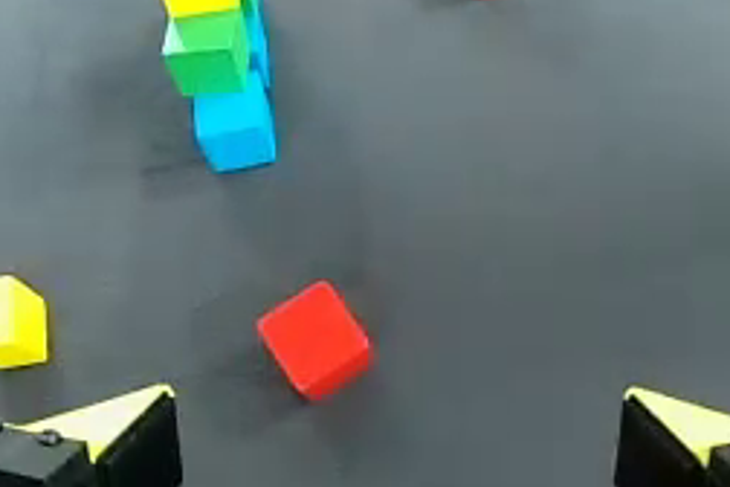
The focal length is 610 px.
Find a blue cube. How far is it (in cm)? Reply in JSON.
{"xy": [236, 134], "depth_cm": 24.9}
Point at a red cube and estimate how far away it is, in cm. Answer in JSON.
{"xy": [314, 337], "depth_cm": 20.5}
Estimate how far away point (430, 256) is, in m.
0.251
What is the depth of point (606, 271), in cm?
24.8
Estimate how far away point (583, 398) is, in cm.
22.2
